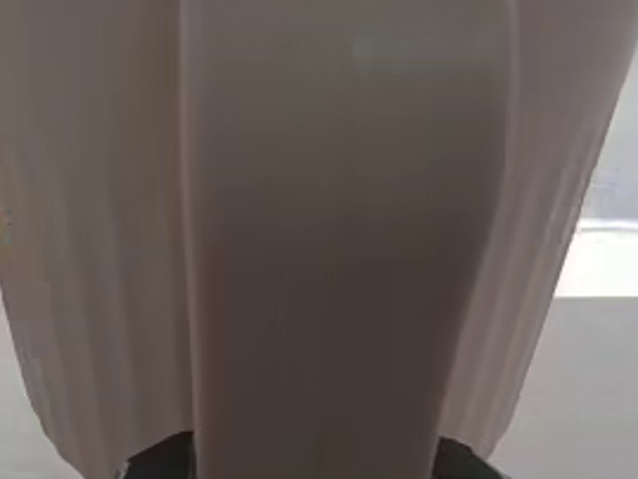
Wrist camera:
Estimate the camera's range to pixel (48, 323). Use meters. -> About 0.103 m from the camera.
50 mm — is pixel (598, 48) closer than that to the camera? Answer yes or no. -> No.
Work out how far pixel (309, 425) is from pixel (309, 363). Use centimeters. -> 0.5 cm or so.
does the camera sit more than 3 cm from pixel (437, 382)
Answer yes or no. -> Yes.
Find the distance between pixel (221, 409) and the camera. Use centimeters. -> The depth is 6.4 cm.
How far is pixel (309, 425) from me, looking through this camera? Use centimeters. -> Close to 6.5 cm.
